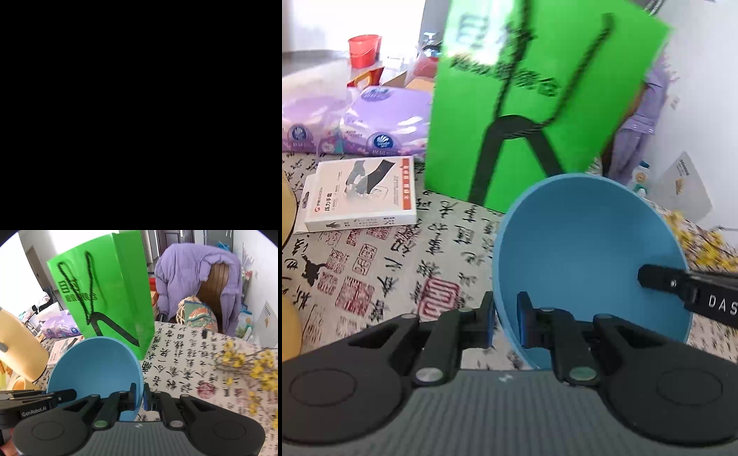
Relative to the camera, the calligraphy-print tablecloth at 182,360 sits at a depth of 284 mm.
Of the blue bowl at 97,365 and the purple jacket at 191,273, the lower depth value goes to the blue bowl.
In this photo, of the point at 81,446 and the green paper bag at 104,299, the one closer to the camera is the point at 81,446.
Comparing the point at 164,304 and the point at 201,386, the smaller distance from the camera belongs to the point at 201,386.
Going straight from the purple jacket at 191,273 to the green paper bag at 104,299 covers 659 mm.
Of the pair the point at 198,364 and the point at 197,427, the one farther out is the point at 198,364.
